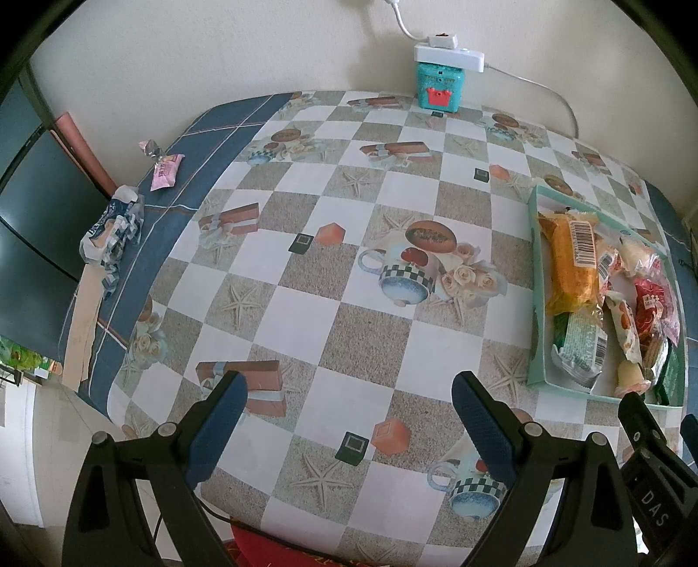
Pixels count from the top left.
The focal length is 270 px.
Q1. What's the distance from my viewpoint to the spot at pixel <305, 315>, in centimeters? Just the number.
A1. 24.4

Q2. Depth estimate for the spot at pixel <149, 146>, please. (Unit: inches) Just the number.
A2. 12.6

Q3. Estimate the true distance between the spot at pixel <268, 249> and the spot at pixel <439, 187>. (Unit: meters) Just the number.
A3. 0.213

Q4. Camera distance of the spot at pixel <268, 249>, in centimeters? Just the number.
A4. 28.1

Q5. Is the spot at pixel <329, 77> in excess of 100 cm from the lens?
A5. Nope.

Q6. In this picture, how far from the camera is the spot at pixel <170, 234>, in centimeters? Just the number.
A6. 31.9

